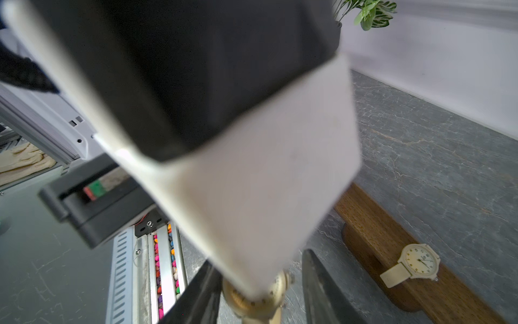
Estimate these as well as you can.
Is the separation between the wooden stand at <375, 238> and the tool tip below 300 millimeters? yep
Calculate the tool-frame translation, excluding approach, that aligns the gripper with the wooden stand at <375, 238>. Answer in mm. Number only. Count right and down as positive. (145, 101)
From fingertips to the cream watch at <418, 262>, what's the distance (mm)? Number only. 213
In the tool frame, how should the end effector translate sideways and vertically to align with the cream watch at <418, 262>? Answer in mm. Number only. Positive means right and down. (174, 100)
